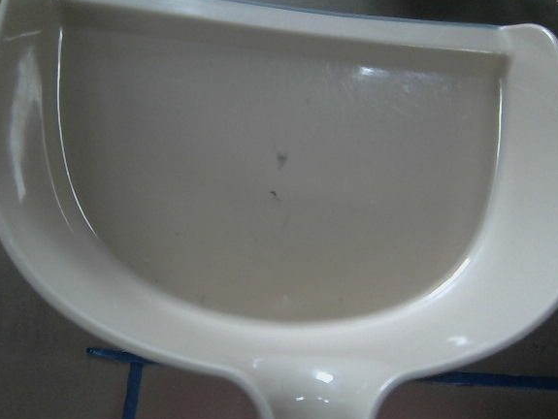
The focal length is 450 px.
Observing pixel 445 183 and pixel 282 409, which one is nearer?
pixel 282 409

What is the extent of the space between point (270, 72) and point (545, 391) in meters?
0.349

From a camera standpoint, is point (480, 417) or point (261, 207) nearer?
point (261, 207)

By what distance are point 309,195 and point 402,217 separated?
4.7cm

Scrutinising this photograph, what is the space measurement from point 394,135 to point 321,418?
0.439 feet

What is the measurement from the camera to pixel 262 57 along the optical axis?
0.219m

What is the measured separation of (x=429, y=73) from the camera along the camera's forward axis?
9.12 inches

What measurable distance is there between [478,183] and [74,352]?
31.2 cm

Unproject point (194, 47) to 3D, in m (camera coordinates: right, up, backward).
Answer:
(-0.040, 0.077, -0.214)

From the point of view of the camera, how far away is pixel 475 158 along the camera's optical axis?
0.761 feet

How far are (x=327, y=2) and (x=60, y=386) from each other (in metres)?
0.425

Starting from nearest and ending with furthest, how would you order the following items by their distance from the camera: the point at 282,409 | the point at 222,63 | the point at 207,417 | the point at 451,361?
1. the point at 282,409
2. the point at 451,361
3. the point at 222,63
4. the point at 207,417

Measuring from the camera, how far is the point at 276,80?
21.8cm

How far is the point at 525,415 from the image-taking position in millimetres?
366

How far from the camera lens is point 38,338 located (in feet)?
1.144

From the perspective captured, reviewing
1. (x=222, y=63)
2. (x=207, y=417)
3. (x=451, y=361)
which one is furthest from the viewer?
(x=207, y=417)

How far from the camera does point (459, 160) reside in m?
0.229

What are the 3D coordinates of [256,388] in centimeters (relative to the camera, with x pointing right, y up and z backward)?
(-0.9, -7.0, -17.5)

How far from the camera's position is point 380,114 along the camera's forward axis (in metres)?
0.224

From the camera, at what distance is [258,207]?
0.206 meters

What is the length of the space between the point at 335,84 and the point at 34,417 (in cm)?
32.1

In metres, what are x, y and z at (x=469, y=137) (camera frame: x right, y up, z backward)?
(0.098, 0.037, -0.232)

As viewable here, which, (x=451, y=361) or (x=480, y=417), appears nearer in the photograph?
(x=451, y=361)
